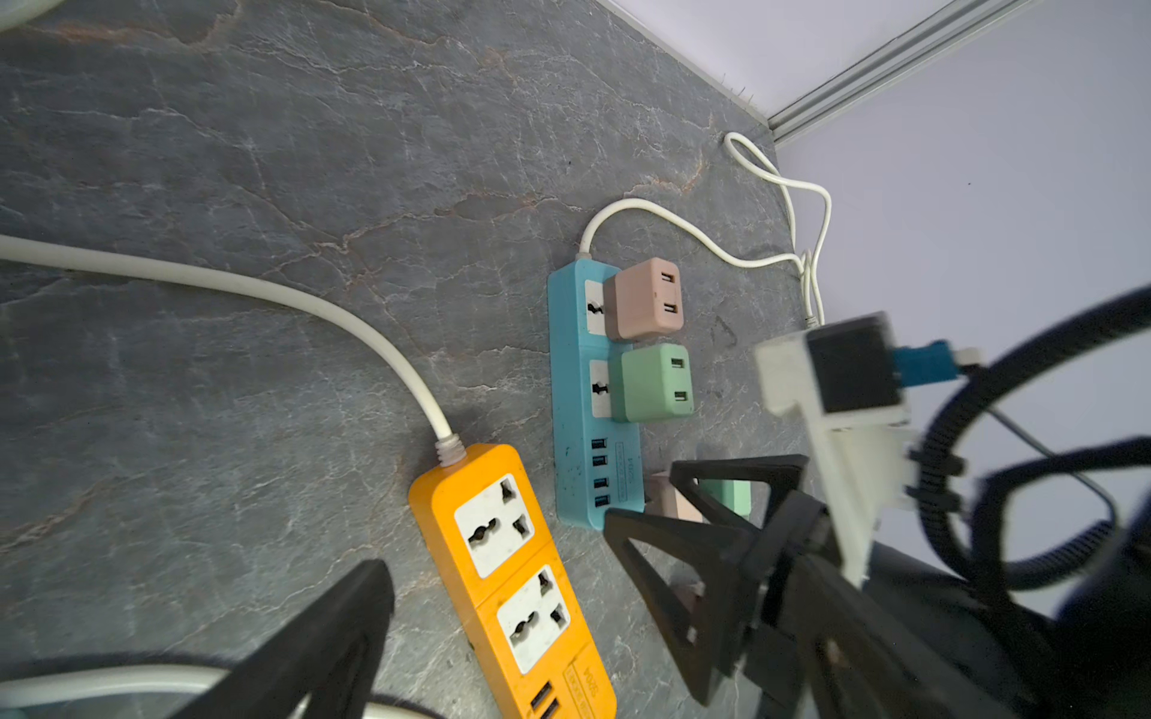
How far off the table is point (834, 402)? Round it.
About 0.16 m.
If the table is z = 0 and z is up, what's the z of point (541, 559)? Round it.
About 0.03 m.
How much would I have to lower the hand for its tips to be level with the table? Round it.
About 0.14 m.
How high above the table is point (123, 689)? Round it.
About 0.00 m.
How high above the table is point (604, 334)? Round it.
About 0.03 m.
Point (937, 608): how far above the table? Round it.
About 0.18 m.
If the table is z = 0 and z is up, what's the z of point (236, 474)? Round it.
About 0.00 m.
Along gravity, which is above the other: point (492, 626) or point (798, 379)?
Point (798, 379).
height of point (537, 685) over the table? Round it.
About 0.03 m.
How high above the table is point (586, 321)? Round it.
About 0.03 m.
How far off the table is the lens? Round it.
About 0.22 m.
